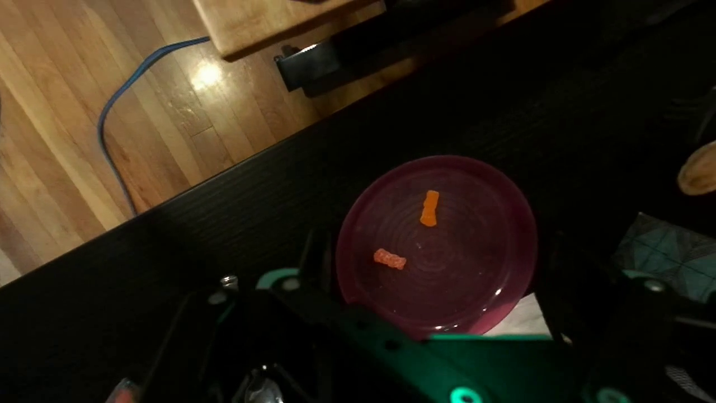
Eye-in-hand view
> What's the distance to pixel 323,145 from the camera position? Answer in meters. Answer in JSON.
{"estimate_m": 0.360}
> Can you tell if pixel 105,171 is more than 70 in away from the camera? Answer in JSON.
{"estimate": false}
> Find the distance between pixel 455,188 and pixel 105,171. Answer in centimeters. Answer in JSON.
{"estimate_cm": 103.1}
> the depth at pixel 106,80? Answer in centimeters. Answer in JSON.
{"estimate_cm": 102.9}
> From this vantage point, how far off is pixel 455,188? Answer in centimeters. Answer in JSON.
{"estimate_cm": 37.7}
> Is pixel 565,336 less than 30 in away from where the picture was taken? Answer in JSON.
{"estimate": true}
